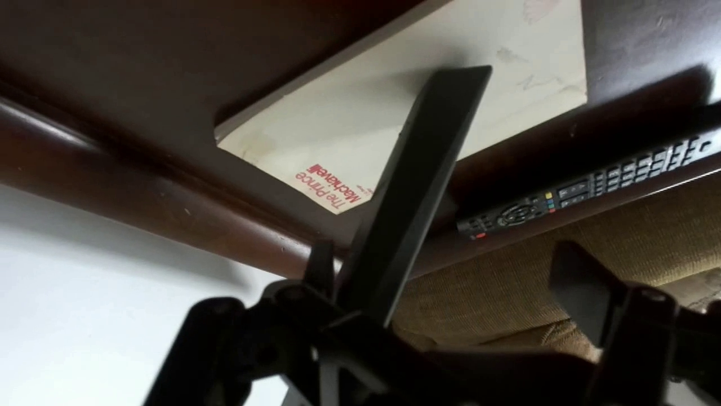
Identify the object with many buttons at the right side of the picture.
A black remote control
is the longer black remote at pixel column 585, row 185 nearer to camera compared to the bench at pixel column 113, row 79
no
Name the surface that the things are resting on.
A dark, glossy wooden surface
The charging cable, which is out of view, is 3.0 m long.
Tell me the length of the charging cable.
The charging cable is 3.0 m long.
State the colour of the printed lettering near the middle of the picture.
Red
